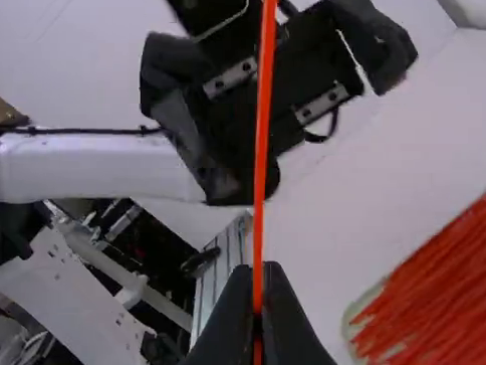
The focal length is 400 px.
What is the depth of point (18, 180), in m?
0.328
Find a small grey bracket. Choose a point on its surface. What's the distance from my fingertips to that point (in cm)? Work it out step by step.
Where the fingertips would meet: pixel (261, 284), depth ≈ 9.5 cm
Small grey bracket: pixel (335, 96), depth ≈ 25.6 cm
Ahead = object depth - fingertip depth = 25.6 - 9.5 = 16.1 cm
Right of the fingertips ≈ 5.0 cm
Down from the fingertips ≈ -6.4 cm
Total distance = √(ahead² + right² + down²) = √(16.1² + 5.0² + (-6.4)²) = 18.0 cm
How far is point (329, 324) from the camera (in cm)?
53.4
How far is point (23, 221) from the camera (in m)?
0.363
